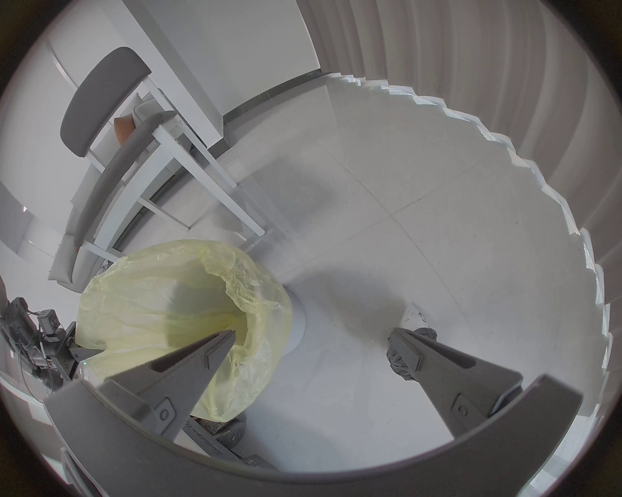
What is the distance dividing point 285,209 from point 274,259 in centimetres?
18.9

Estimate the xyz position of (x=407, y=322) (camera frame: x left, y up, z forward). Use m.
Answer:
(-0.219, -0.166, 0.330)

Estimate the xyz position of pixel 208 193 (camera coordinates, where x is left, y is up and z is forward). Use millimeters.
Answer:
(569, 311, 826)

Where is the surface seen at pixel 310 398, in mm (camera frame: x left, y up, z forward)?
(1, -356, 318)

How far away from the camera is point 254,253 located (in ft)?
1.78

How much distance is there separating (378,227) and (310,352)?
0.37m

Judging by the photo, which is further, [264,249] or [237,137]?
[237,137]

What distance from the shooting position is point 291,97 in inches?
45.66

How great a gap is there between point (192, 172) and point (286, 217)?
31.9cm

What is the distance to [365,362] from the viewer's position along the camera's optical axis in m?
0.32

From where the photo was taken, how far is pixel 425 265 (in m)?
0.37

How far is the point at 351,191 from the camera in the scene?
0.52m

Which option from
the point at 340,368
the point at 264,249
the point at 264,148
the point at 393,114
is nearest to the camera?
the point at 340,368

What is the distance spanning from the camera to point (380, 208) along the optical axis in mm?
468

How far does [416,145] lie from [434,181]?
20.8 centimetres

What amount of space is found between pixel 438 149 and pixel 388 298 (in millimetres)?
600

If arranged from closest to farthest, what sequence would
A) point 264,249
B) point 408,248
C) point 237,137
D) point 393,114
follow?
1. point 408,248
2. point 264,249
3. point 393,114
4. point 237,137

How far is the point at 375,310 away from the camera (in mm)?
365

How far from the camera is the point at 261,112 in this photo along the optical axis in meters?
1.18

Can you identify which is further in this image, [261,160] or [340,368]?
[261,160]

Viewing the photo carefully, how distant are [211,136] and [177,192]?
0.50m

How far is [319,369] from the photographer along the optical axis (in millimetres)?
345

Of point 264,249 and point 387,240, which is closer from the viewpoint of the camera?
point 387,240
